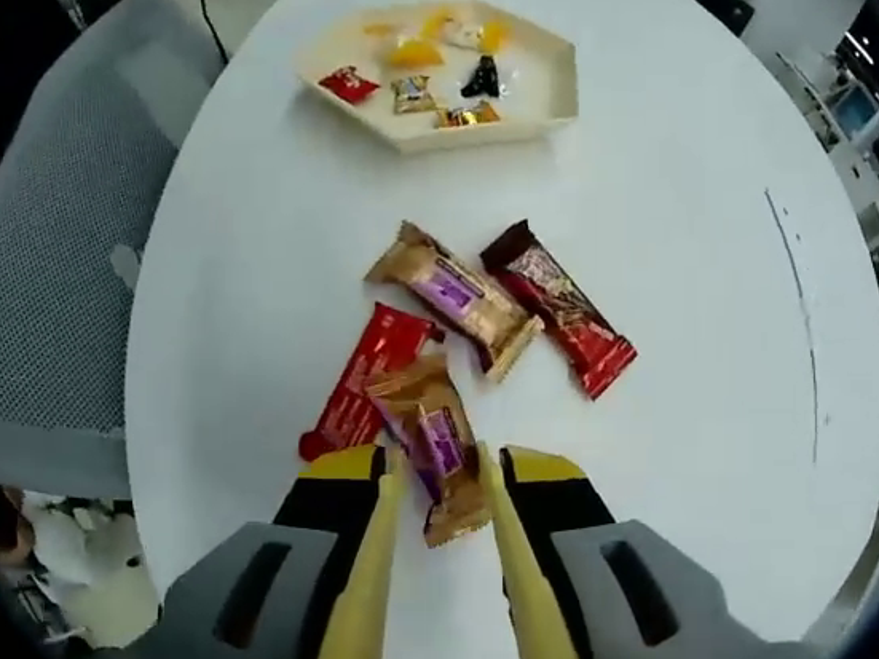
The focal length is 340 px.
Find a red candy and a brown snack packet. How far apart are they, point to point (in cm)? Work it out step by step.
Red candy: at (346, 85), depth ≈ 19.5 cm
Brown snack packet: at (471, 300), depth ≈ 15.2 cm
Gap across the image ≈ 17.1 cm
Depth gap = 19.5 - 15.2 = 4.3 cm
Distance = √(gap across the image² + depth gap²) = √(17.1² + 4.3²) = 17.6 cm
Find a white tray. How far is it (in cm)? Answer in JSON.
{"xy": [535, 61], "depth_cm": 23.1}
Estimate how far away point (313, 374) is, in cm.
15.5
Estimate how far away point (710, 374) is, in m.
0.165
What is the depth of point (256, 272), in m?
0.169
